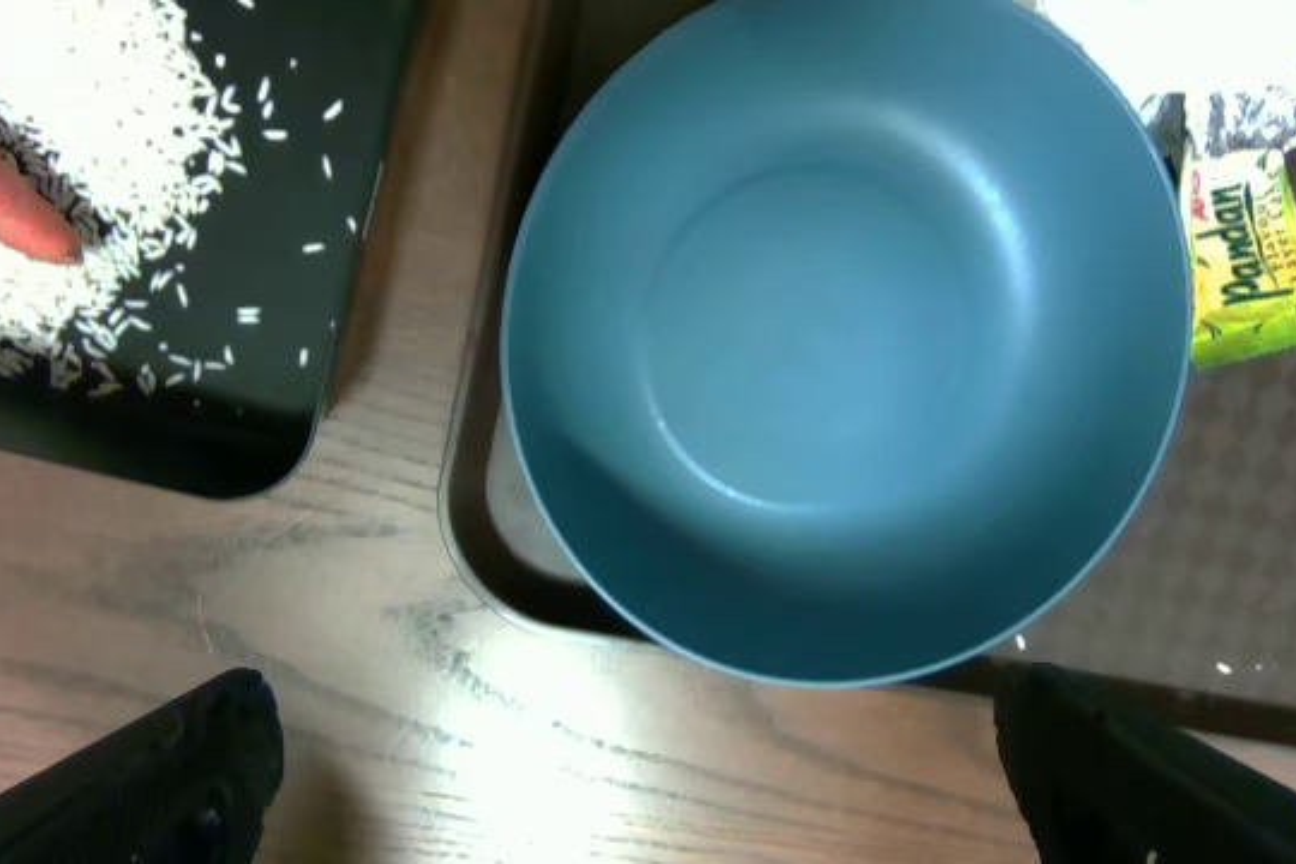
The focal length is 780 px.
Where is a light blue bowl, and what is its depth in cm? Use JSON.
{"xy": [846, 349], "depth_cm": 27.1}
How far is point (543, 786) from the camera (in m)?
0.293
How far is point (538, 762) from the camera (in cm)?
29.1
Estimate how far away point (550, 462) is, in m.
0.232
